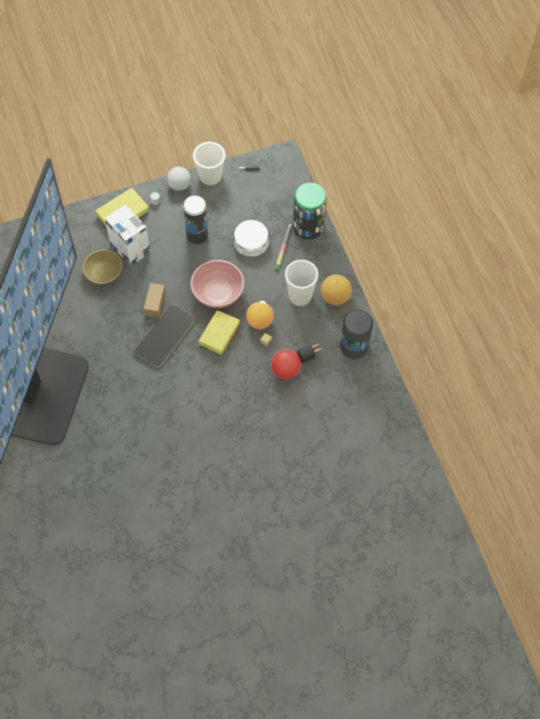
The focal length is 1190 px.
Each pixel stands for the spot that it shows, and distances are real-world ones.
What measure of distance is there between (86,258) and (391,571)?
3.314 ft

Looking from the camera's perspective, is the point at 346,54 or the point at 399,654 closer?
the point at 399,654

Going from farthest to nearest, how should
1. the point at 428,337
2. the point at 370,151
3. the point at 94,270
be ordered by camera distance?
the point at 370,151, the point at 428,337, the point at 94,270

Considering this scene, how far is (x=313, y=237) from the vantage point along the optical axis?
281.9 cm

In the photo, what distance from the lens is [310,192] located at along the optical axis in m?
2.725

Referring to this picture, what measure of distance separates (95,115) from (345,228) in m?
0.896

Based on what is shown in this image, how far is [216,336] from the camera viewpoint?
2685mm

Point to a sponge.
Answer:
[219,333]

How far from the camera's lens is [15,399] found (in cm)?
245.5

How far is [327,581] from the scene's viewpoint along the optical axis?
2465 millimetres

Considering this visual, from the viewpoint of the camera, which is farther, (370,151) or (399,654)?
(370,151)

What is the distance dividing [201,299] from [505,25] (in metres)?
1.840

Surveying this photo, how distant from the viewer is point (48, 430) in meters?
2.599

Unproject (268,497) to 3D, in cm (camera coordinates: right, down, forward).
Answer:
(-0.4, 29.6, 254.5)

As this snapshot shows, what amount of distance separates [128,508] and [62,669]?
1.180 feet

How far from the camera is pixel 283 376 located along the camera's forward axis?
2632mm

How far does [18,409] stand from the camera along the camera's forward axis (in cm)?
249.4

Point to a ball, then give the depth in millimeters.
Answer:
(178, 178), 2843 millimeters

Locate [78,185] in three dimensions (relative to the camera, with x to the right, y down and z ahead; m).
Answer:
(-0.594, -0.539, 3.677)
